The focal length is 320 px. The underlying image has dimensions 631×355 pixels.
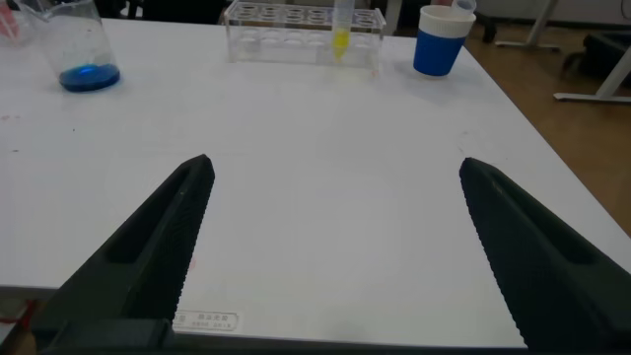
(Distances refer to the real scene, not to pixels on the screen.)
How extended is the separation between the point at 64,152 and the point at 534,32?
3306 mm

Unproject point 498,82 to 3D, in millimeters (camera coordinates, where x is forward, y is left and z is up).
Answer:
(2184, -1276, 680)

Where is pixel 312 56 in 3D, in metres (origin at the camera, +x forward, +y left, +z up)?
(0.521, 0.002, 0.203)

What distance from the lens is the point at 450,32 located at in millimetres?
445

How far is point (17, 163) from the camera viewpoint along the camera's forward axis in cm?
31.8

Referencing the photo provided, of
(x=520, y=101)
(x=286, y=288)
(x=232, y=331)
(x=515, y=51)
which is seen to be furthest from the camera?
(x=515, y=51)

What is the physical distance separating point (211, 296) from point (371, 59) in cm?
43.8

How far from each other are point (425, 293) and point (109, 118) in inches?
15.48

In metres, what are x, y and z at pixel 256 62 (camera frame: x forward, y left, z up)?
(0.515, 0.091, 0.191)

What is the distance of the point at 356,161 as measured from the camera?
1.145ft

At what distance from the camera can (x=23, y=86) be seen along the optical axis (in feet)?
1.400

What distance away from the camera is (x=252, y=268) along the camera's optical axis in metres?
0.247

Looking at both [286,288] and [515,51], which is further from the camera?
[515,51]

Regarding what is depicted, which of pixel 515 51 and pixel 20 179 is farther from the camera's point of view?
pixel 515 51

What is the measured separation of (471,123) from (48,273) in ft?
1.527

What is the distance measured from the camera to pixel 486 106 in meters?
0.453

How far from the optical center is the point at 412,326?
221 millimetres

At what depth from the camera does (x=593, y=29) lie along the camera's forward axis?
3228 millimetres

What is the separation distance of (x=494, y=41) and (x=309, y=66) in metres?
2.899

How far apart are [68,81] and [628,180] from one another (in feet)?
6.945

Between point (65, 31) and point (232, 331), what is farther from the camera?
point (65, 31)

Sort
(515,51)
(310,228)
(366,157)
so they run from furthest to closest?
(515,51)
(366,157)
(310,228)

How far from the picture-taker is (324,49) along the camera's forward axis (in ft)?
1.676
